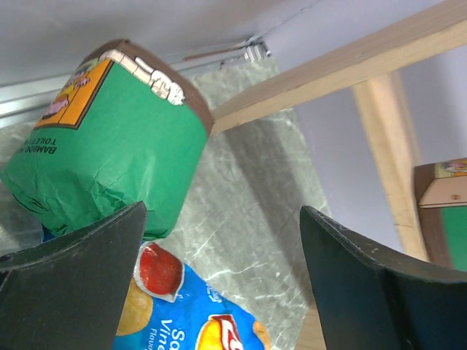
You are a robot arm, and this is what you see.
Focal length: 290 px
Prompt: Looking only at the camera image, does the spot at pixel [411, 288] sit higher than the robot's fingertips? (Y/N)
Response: N.

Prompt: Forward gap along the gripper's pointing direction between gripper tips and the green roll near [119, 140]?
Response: 4.1 centimeters more.

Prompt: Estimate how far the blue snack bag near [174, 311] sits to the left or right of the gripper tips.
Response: Around 4.5 centimeters left.

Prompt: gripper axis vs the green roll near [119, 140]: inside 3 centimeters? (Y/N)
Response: N

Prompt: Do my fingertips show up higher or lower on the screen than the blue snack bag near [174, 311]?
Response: The fingertips are higher in the photo.

